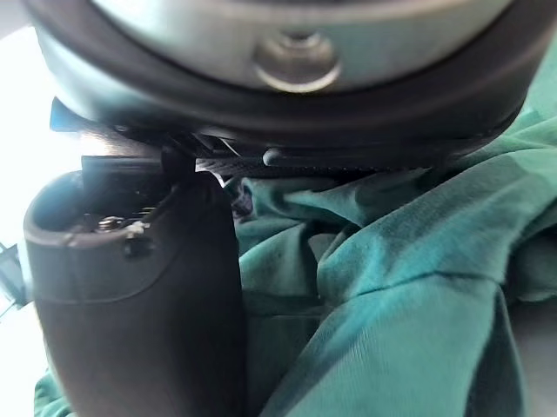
**Which sits closer to the camera, point (461, 316) or point (282, 247), in this frame?**
point (461, 316)

**How far from point (354, 370) is point (282, 247) in centimeters? Don't use digits.**
four centimetres

**Between point (282, 188) and point (354, 370), which is further from where the shot was taken?**
point (282, 188)

**Find the depth of point (497, 29). I need it in centimeters. Don't use digits.**
five centimetres

